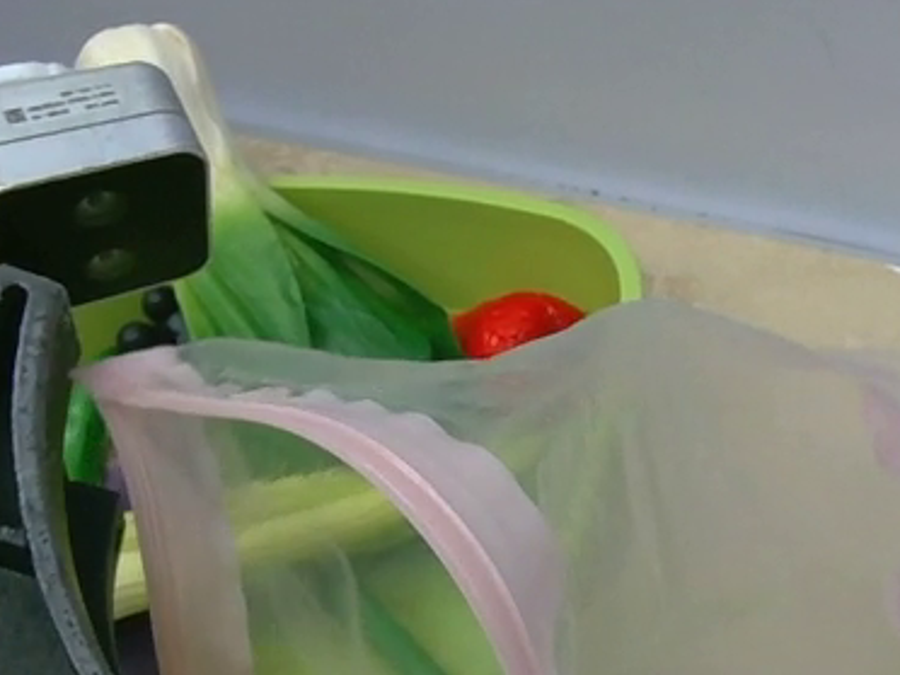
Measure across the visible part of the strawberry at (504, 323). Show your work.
Real span ≈ 4.9 cm
Edge pixels: (458, 340), (565, 301)
Span in pixels = √((565 - 458)² + (340 - 301)²) = 114 px
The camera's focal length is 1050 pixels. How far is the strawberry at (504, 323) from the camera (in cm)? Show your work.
Depth = focal length × real span / span in pixels = 1050 × 4.9 / 114 = 45.1 cm
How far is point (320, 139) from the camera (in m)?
0.650
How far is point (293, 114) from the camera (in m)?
0.657
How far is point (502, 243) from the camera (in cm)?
46.3
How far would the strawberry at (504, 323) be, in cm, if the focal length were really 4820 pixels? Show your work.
Depth = focal length × real span / span in pixels = 4820 × 4.9 / 114 = 207.2 cm
